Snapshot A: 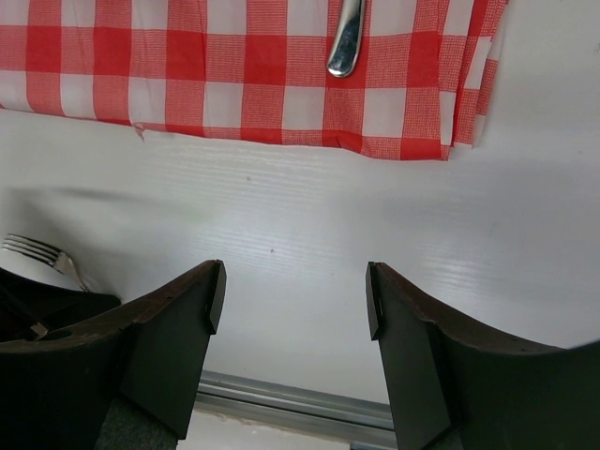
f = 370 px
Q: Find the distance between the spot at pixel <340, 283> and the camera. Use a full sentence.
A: The estimated depth of the spot at pixel <340, 283> from the camera is 12 inches.
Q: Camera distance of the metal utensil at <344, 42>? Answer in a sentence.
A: The camera's distance to the metal utensil at <344, 42> comes out to 9 inches.
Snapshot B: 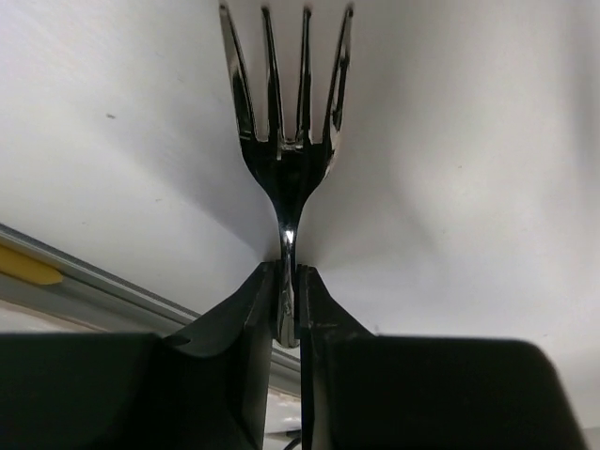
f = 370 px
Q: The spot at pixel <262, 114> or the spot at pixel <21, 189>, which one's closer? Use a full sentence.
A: Weighing the spot at pixel <21, 189> against the spot at pixel <262, 114> for camera distance, the nearer is the spot at pixel <262, 114>.
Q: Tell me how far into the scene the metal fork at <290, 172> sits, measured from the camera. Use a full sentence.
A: The z-distance from the camera to the metal fork at <290, 172> is 4 inches.
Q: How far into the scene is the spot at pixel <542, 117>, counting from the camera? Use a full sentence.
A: In this image, the depth of the spot at pixel <542, 117> is roughly 4 inches.
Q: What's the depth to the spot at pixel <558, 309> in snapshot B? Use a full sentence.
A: Relative to the camera, the spot at pixel <558, 309> in snapshot B sits at a depth of 8 inches.
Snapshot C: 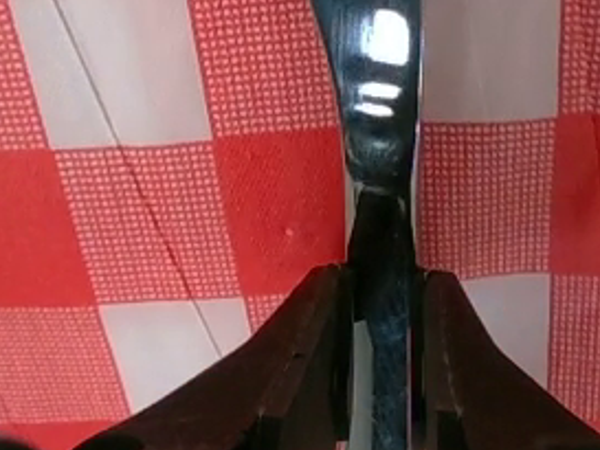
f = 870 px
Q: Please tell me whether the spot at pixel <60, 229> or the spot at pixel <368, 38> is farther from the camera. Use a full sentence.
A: In terms of distance to the camera, between the spot at pixel <60, 229> and the spot at pixel <368, 38> the larger belongs to the spot at pixel <60, 229>.
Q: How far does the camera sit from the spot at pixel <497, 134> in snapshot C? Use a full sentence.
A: The camera's distance to the spot at pixel <497, 134> in snapshot C comes out to 6 inches.
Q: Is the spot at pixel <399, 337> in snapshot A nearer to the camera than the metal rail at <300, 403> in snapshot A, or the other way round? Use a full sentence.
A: Looking at the metal rail at <300, 403> in snapshot A and the spot at pixel <399, 337> in snapshot A, the camera sits closer to the spot at pixel <399, 337> in snapshot A.
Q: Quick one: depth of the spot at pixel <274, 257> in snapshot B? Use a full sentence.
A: The estimated depth of the spot at pixel <274, 257> in snapshot B from the camera is 6 inches.
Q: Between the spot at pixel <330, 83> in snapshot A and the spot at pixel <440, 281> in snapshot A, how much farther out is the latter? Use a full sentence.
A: Behind the spot at pixel <330, 83> in snapshot A, at a greater camera distance, sits the spot at pixel <440, 281> in snapshot A, by 2 inches.
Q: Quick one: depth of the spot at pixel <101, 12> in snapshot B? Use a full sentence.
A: From the look of it, the spot at pixel <101, 12> in snapshot B is 3 inches from the camera.
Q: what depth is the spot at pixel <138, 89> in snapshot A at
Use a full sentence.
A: The camera sees the spot at pixel <138, 89> in snapshot A at a depth of 10 inches.
